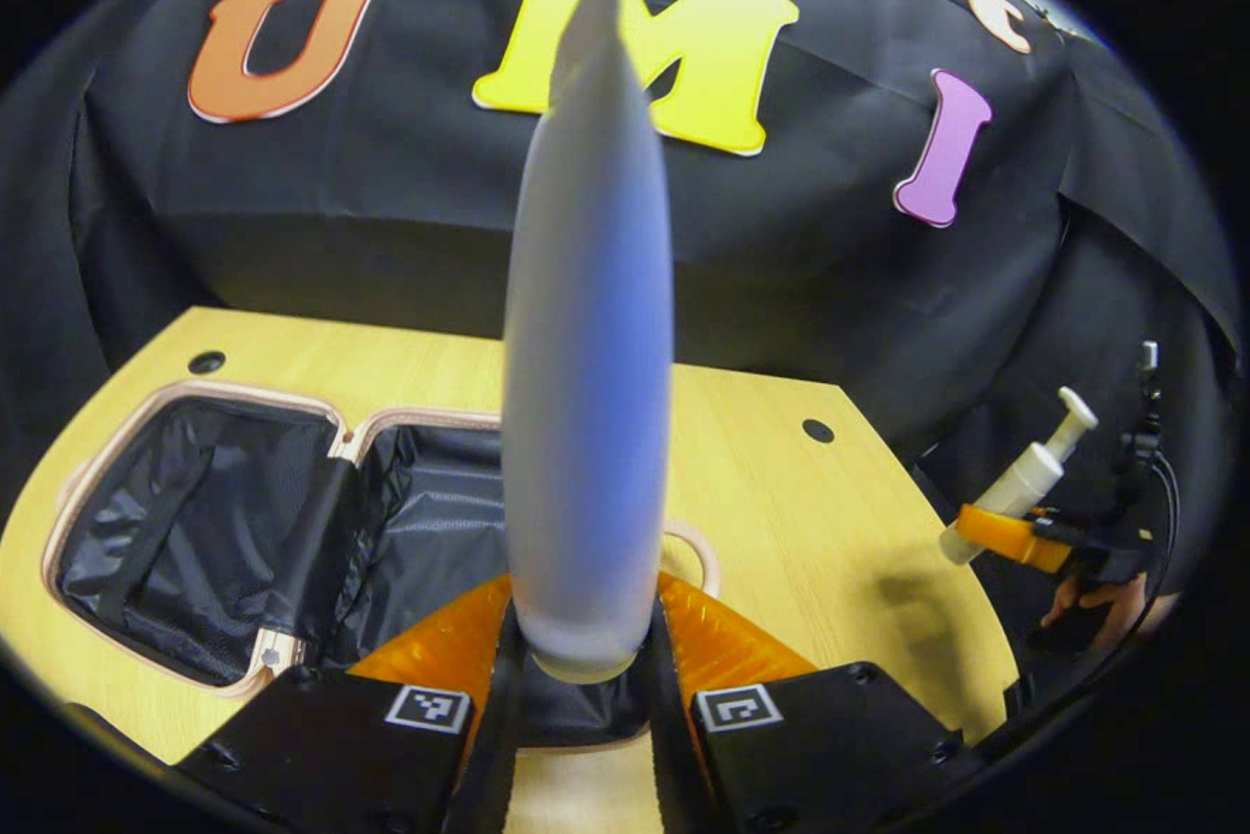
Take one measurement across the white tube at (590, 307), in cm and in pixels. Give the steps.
Actual span ≈ 2.8 cm
Edge pixels: (505, 304), (673, 311)
Apparent span = sqrt((673 - 505)^2 + (311 - 304)^2) = 168 px
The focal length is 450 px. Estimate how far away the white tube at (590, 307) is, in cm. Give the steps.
Depth = focal length * actual span / apparent span = 450 * 2.8 / 168 = 7.5 cm
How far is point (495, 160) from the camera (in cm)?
42.5
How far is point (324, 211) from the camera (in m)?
0.429
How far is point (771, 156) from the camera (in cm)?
43.7
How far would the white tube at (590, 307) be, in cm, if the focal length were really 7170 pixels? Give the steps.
Depth = focal length * actual span / apparent span = 7170 * 2.8 / 168 = 119.5 cm
